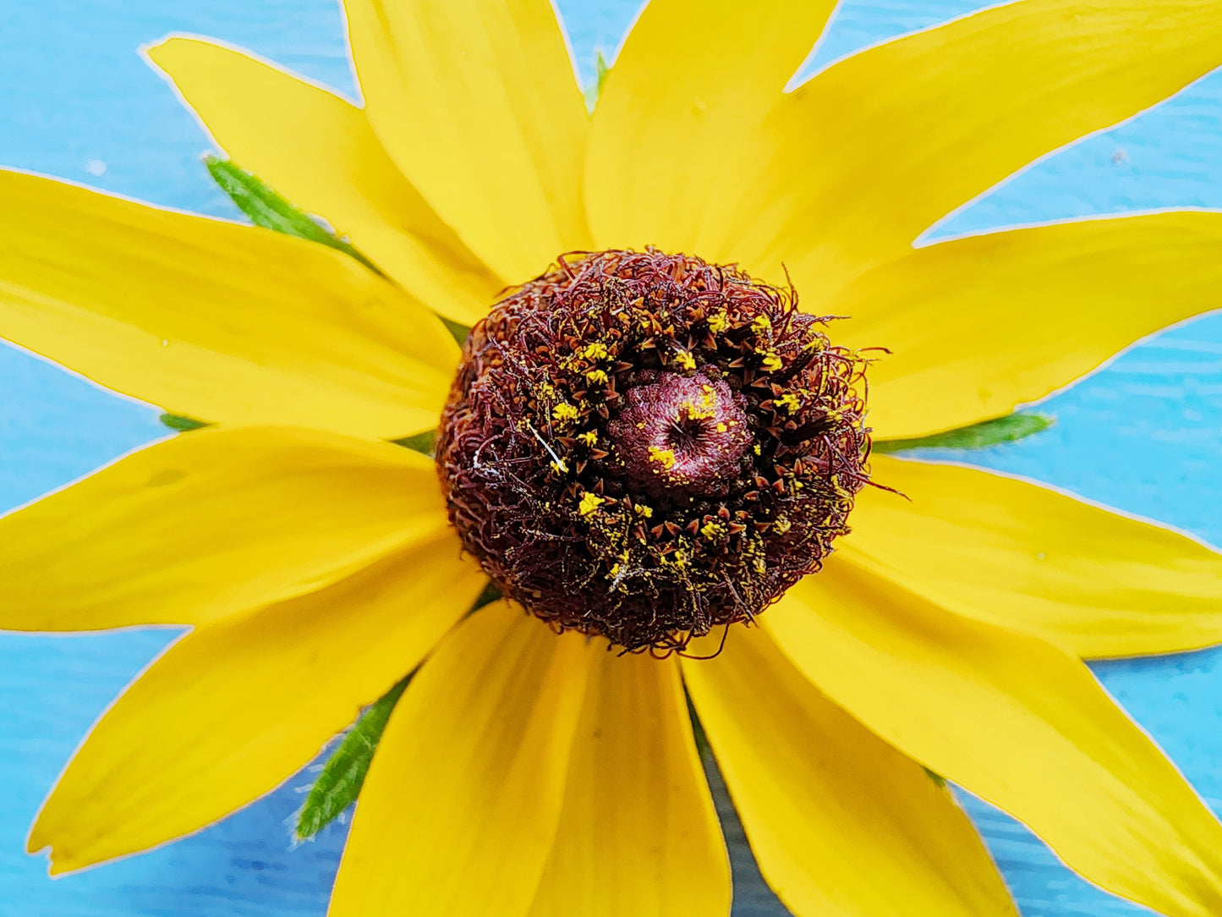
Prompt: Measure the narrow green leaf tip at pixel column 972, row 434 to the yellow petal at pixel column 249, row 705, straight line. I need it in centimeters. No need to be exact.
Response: It's about 3 cm.

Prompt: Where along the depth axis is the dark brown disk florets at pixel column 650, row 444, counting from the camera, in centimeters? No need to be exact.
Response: Roughly 5 cm from the viewpoint.

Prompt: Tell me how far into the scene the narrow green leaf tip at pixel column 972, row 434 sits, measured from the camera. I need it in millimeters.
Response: About 67 mm from the camera.

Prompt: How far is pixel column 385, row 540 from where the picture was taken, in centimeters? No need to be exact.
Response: Pixel column 385, row 540 sits about 6 cm away.

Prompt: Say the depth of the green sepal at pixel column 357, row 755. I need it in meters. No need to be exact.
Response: The camera is 0.06 m from the green sepal at pixel column 357, row 755.

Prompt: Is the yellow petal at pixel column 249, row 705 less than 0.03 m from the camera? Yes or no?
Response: no

